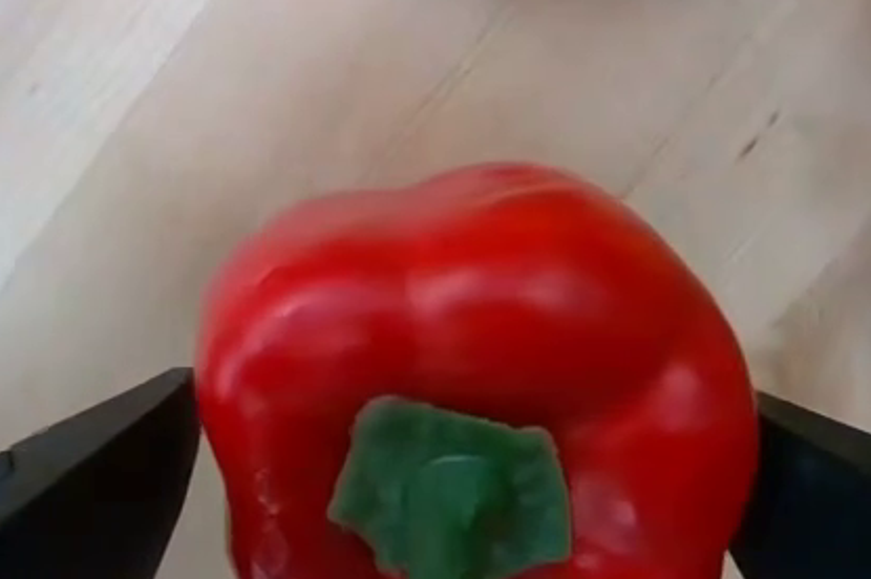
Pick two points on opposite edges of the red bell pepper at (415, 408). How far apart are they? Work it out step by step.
Physical size ~ 7.3 cm
Edge pixels: (202, 408), (752, 408)
Size in pixels = 752 - 202 = 550 px
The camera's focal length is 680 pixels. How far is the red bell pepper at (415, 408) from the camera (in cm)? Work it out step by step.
Depth = focal length * physical size / size in pixels = 680 * 7.3 / 550 = 9.0 cm
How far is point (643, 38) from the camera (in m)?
0.142
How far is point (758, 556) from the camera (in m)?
0.082
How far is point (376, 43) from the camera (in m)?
0.139
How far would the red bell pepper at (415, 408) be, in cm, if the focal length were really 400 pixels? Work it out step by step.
Depth = focal length * physical size / size in pixels = 400 * 7.3 / 550 = 5.3 cm
